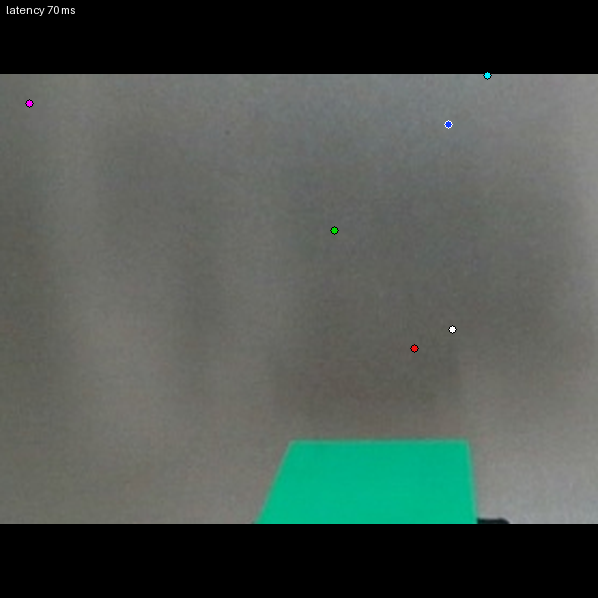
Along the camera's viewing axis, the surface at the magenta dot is 250 mm out.
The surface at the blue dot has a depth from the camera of 230 mm.
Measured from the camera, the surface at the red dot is 228 mm away.
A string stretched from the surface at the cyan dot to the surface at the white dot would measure 73 mm.
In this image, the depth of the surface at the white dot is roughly 226 mm.
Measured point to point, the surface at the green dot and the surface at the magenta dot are 96 mm apart.
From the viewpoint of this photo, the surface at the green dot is 233 mm away.
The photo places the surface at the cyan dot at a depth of 230 mm.
